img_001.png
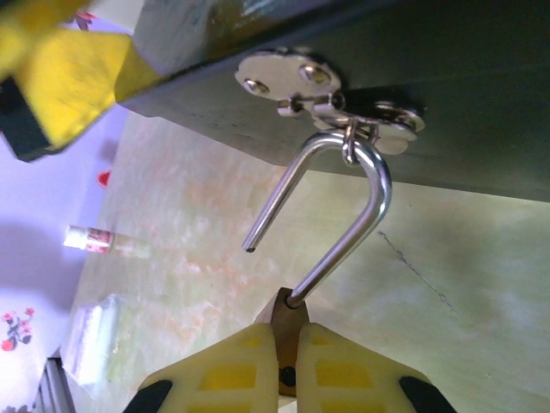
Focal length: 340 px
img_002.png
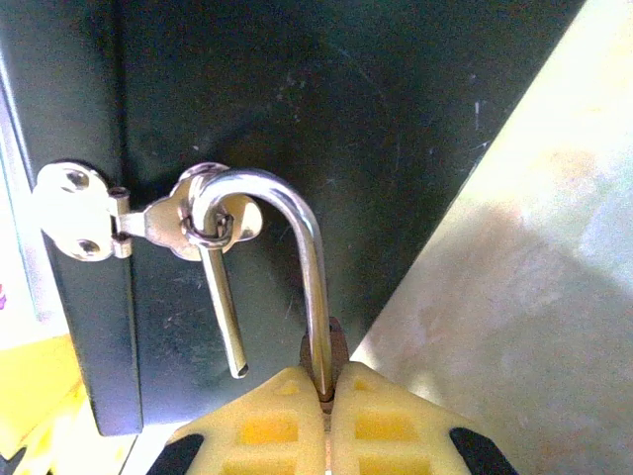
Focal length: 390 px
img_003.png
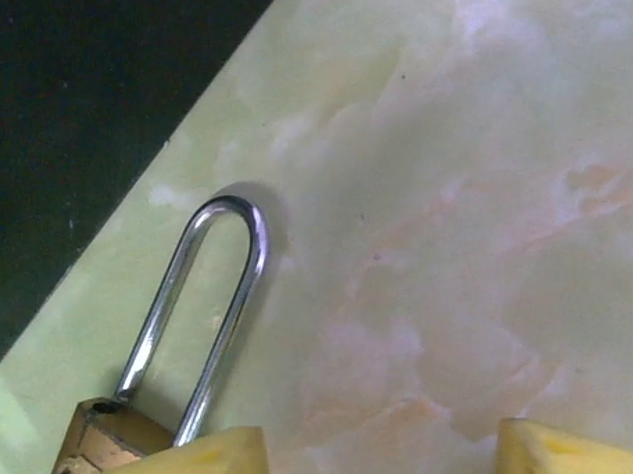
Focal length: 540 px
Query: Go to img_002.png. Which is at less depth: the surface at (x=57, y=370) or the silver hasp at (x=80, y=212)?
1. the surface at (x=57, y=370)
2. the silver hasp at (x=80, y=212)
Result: 2
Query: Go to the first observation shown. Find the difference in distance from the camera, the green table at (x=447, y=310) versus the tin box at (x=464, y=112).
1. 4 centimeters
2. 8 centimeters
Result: 1
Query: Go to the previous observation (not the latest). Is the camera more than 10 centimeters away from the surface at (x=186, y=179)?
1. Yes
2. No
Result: 2
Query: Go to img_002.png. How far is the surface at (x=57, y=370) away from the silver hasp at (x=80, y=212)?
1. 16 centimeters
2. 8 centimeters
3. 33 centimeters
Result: 2
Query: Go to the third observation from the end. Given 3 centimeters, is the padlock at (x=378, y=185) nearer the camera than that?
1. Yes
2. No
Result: 2
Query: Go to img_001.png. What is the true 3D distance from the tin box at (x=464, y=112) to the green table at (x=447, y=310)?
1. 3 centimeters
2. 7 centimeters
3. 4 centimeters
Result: 2
